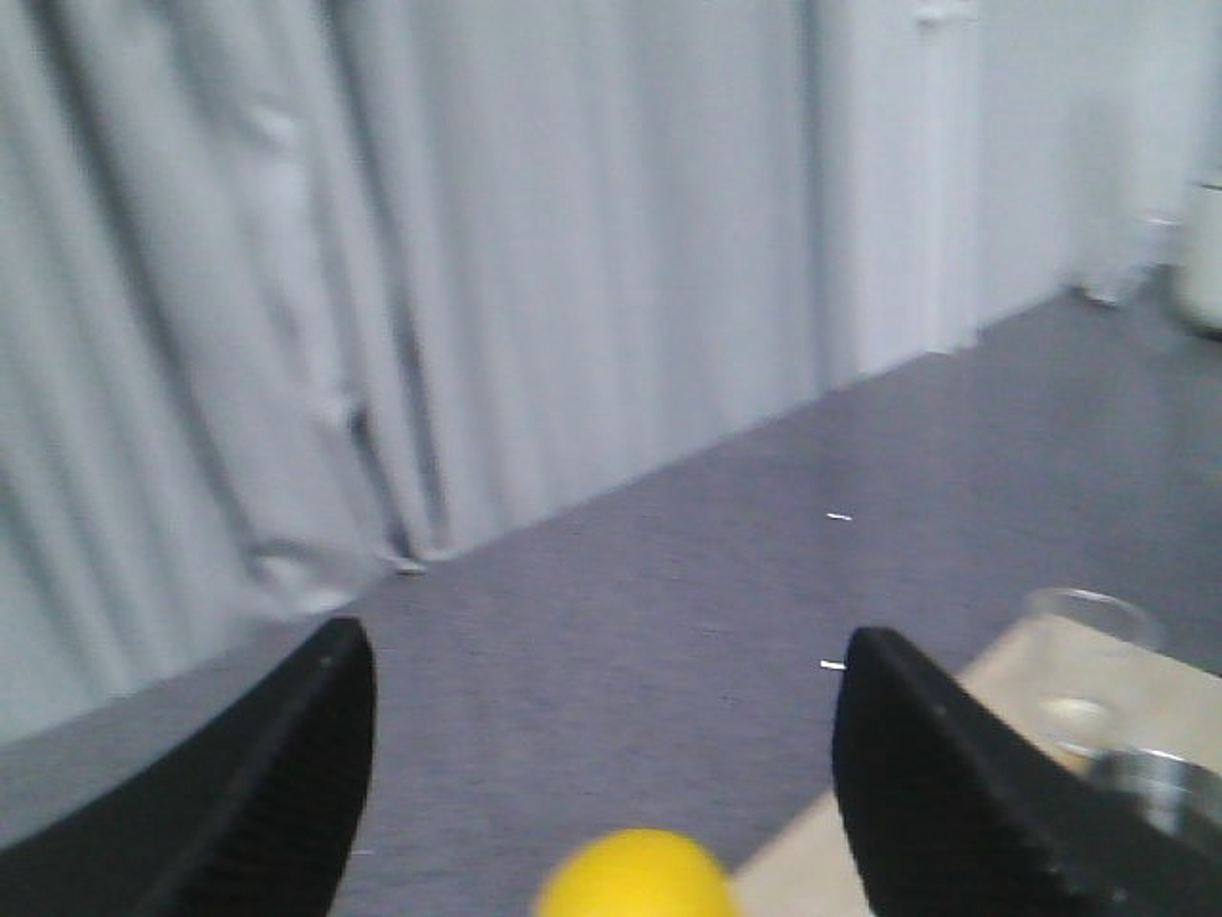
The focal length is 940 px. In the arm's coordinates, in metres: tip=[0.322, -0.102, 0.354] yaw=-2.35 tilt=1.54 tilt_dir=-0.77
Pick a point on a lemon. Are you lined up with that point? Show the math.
Lemon: pixel (634, 877)
Going straight down, the gripper lands: below the picture
Gap right in the picture ~ -0.003 m
Gap up in the picture ~ 0.133 m
Picture right, in the arm's axes = (cos(yaw), sin(yaw)) = (cos(-2.35), sin(-2.35)) = (-0.703, -0.711)
Picture up, in the arm's axes = (-sin(yaw), cos(yaw)) = (0.711, -0.703)
Move = gap right * picture right + gap up * picture up = -0.003 * (-0.703, -0.711) + 0.133 * (0.711, -0.703) = (0.097, -0.091) m
New position = tip + move = (0.322, -0.102) + (0.097, -0.091) = (0.419, -0.193) m
Length of the move = sqrt(0.097**2 + (-0.091)**2) = 0.133 m
Lined up (within 0.02 m)? 0.133 >= 0.02, so no
